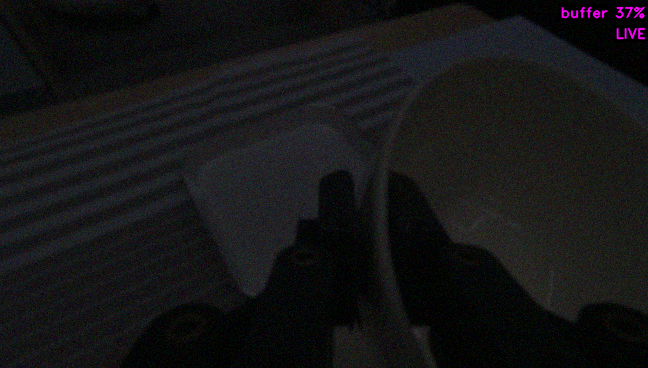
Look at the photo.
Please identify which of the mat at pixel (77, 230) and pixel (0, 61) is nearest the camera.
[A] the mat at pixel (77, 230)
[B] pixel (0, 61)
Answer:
A
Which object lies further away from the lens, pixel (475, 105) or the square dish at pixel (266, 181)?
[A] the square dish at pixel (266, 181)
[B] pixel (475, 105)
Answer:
A
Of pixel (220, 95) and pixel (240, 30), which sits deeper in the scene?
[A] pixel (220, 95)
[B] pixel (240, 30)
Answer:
B
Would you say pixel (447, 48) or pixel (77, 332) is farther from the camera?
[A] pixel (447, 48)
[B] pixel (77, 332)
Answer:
A
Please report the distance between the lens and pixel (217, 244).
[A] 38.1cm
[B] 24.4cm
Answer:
B
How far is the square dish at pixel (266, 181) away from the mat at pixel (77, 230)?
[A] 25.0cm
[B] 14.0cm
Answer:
B
